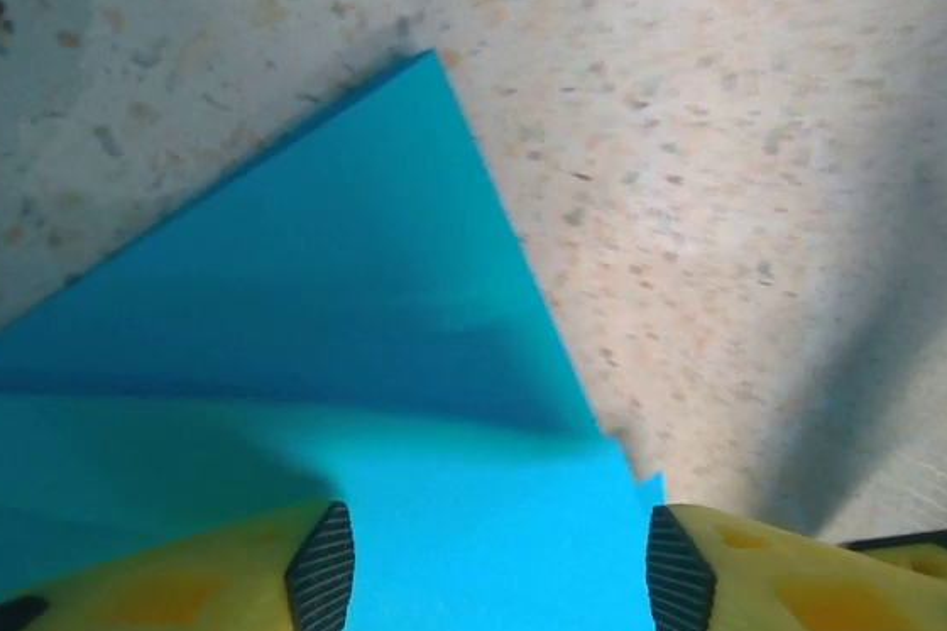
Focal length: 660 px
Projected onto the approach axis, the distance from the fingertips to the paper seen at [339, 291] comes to 1.5cm.
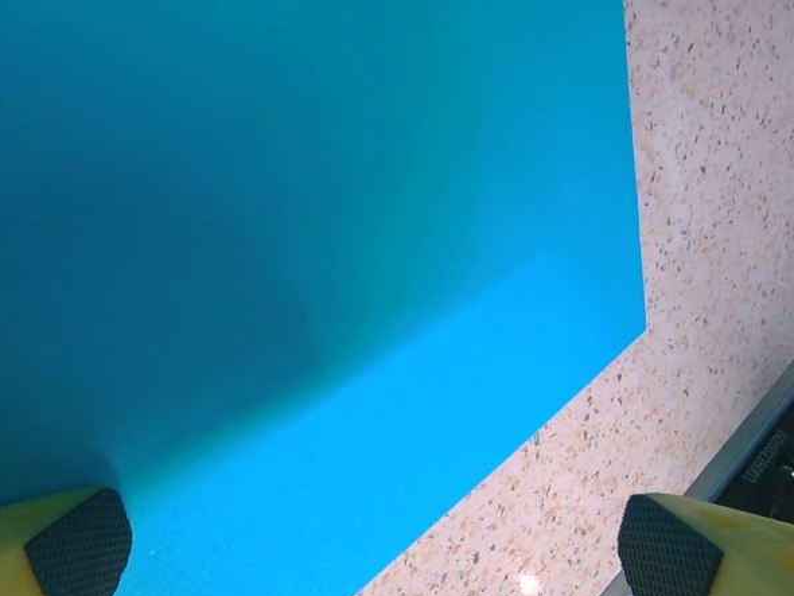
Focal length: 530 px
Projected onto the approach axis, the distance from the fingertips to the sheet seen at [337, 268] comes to 3.5cm.
